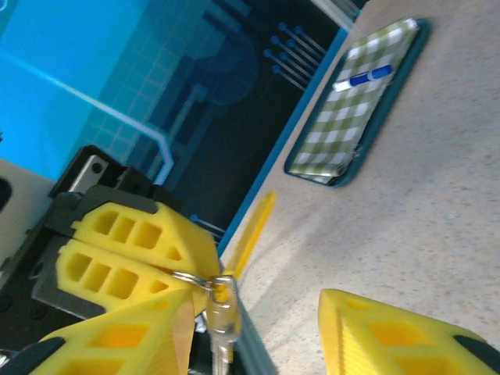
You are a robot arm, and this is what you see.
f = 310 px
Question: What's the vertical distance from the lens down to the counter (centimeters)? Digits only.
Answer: 29.7

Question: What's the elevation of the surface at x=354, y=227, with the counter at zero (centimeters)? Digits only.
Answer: 0.0

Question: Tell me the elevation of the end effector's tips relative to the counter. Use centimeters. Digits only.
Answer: 24.5

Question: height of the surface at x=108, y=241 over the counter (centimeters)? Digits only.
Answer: 28.8

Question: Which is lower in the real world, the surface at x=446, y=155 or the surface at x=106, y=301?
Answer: surface at x=446, y=155

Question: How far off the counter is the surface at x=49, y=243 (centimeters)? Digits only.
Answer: 30.9

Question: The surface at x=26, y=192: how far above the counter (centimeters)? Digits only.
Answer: 33.2

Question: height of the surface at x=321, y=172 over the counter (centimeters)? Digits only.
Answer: 2.1

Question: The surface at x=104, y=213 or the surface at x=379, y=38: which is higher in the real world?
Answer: surface at x=104, y=213

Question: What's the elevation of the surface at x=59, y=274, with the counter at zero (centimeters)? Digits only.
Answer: 29.9

